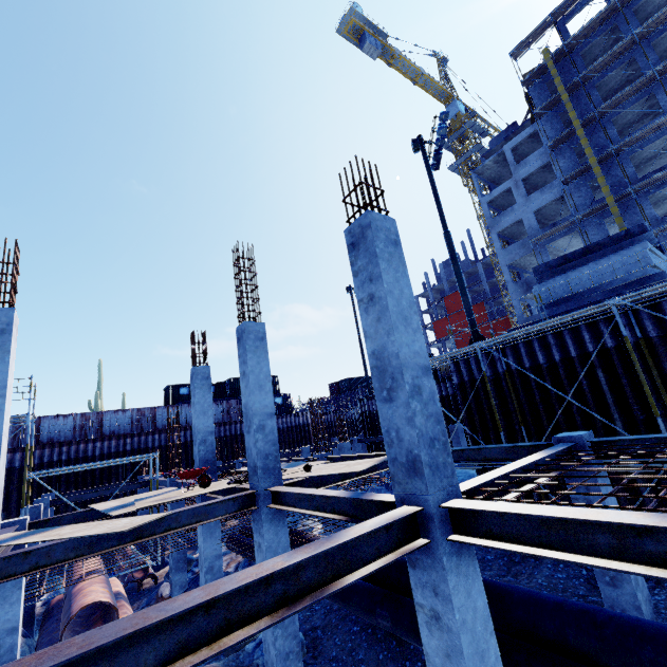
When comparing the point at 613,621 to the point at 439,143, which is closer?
the point at 613,621

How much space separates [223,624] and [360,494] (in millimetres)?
3118

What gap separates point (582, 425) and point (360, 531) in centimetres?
1048

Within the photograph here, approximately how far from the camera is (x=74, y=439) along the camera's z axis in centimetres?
2720

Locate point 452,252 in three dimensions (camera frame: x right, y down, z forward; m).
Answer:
(5.53, -3.76, 15.60)

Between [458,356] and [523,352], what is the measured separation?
2589mm

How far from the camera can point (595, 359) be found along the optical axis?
1049cm

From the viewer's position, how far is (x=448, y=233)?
15863mm

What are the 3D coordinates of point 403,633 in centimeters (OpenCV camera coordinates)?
(142, 609, 683)

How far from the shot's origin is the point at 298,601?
3.05 m

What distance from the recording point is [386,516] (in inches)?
157

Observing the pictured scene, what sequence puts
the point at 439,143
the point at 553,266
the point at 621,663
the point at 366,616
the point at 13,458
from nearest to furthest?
1. the point at 621,663
2. the point at 366,616
3. the point at 553,266
4. the point at 439,143
5. the point at 13,458

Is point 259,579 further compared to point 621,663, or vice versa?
point 621,663

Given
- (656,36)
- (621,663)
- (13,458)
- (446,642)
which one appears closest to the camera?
(446,642)

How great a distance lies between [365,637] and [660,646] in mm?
6845

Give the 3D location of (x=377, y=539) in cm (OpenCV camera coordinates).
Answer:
(50, 230, 376)

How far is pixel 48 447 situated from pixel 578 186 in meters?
49.1

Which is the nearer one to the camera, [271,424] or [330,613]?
[271,424]

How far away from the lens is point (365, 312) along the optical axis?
5.07 m

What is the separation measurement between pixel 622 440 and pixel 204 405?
472 inches

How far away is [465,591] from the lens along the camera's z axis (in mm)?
3892

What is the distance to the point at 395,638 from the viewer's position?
27.5 ft

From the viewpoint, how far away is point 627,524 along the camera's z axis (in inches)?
105
